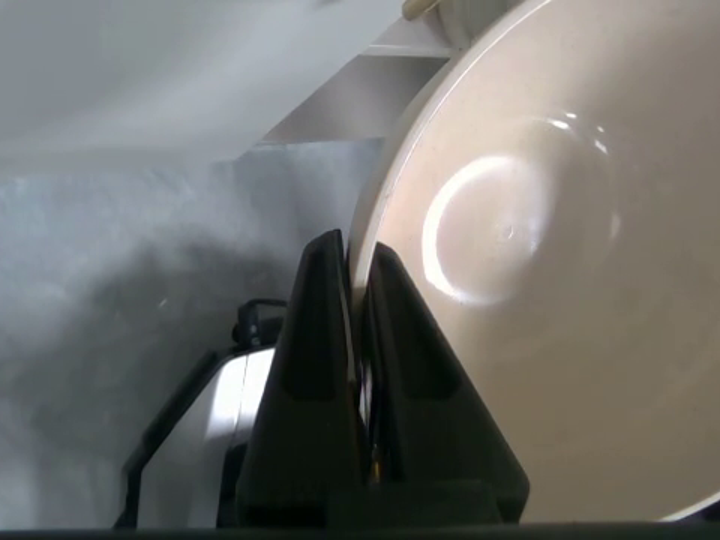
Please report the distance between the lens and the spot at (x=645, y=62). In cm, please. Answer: 15.5 centimeters
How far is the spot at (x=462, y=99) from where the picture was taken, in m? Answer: 0.143 meters
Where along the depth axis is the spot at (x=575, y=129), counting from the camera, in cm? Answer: 17.1 centimeters
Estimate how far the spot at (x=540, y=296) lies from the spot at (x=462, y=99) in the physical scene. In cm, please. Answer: 8.1 centimeters
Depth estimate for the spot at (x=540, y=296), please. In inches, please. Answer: 7.3 inches
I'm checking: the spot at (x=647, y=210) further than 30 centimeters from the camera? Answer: no
